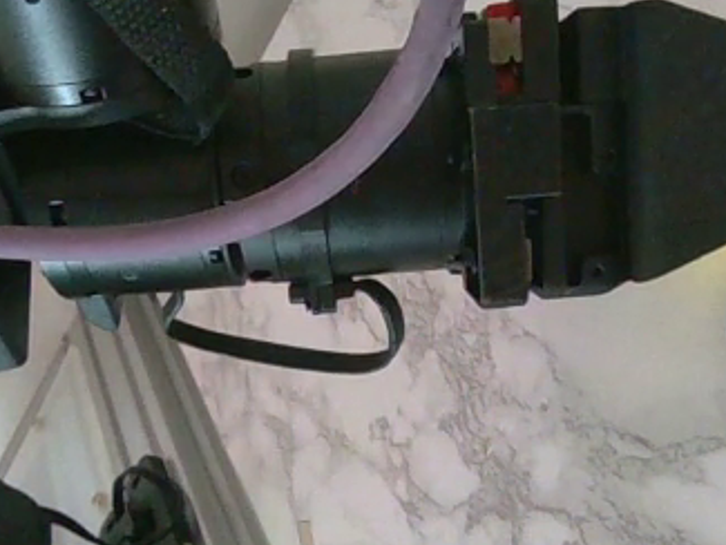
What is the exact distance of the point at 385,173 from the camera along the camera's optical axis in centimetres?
19.1

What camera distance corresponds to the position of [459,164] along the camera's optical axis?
189 mm

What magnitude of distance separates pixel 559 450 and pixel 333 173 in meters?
0.16

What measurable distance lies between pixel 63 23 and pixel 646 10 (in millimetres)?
114

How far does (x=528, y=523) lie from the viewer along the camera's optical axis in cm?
28.3

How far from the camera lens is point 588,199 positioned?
193 millimetres

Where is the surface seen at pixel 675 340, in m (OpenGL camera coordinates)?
(0.093, -0.021, -0.265)

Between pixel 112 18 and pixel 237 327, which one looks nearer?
pixel 112 18

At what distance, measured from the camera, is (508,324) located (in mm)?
320

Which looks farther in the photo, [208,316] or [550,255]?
[208,316]

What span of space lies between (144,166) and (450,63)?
2.71 inches

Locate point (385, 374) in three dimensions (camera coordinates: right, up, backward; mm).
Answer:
(9, -42, -365)

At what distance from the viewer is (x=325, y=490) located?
0.37 meters

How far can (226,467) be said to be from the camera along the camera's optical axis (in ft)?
1.44

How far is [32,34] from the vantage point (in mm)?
158

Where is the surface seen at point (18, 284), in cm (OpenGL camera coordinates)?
(-8.5, -0.3, -21.5)

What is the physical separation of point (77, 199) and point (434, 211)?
7.7 centimetres

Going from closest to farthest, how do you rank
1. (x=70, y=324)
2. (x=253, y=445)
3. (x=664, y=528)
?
(x=664, y=528) < (x=253, y=445) < (x=70, y=324)

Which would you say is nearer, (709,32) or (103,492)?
(709,32)

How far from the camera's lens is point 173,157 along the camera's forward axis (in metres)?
0.19

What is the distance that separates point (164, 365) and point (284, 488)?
16.5 cm

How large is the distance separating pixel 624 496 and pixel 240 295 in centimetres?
27.1

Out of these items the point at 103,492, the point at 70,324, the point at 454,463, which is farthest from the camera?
the point at 70,324
